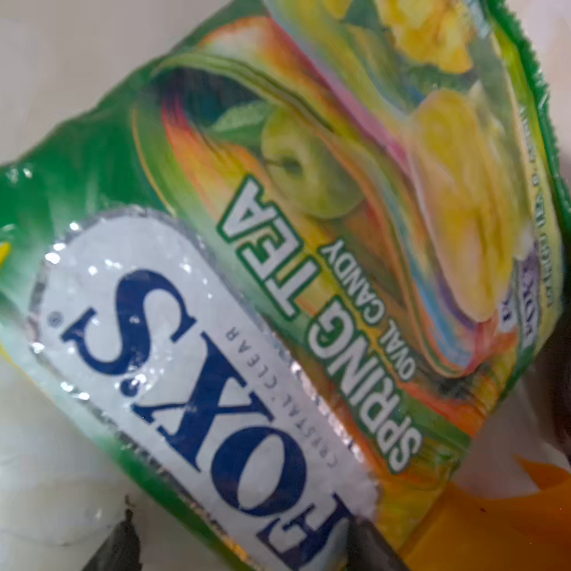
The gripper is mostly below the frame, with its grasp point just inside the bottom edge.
How far must you still advance to be level with the green packet at column 265, row 265, in centimetres? Format: JSON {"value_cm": 0.7}
How much should the claw move across and up or down to aim at the green packet at column 265, row 265, in centimetres? Format: JSON Positive means left and down. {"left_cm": -0.6, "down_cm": -6.4}
